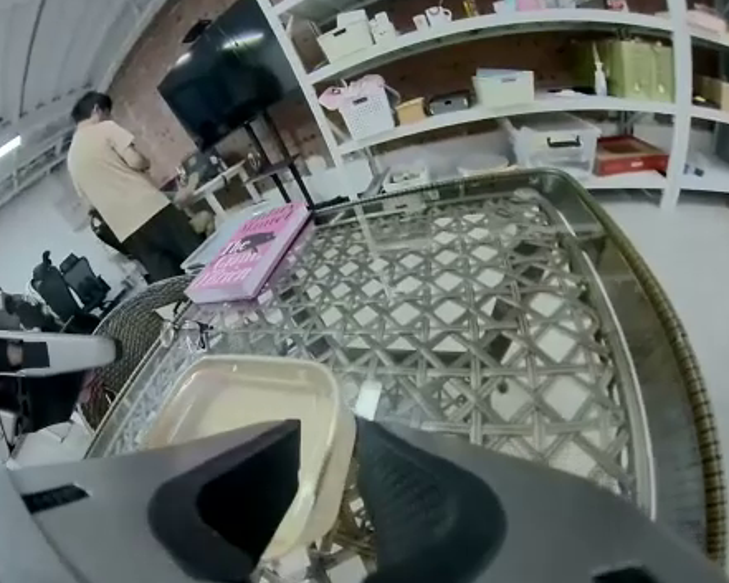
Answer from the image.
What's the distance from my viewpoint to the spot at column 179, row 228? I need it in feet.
It's 4.0 feet away.

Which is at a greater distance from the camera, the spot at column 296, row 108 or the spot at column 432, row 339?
The spot at column 296, row 108.

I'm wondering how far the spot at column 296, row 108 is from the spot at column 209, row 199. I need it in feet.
3.3 feet or so.

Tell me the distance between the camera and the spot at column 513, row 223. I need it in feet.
Somewhere near 0.9 feet.

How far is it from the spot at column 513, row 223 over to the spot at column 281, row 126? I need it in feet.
About 7.2 feet.

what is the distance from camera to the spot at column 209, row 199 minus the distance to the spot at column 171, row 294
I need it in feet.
The gap is 3.6 feet.

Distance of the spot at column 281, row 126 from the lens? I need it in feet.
Roughly 6.0 feet from the viewpoint.

